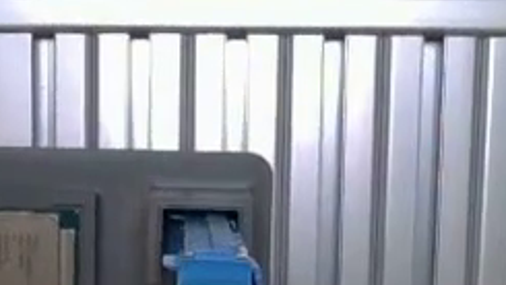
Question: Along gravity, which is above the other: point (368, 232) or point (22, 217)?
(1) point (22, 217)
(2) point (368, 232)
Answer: (1) point (22, 217)

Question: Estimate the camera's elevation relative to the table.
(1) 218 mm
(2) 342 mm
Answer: (2) 342 mm

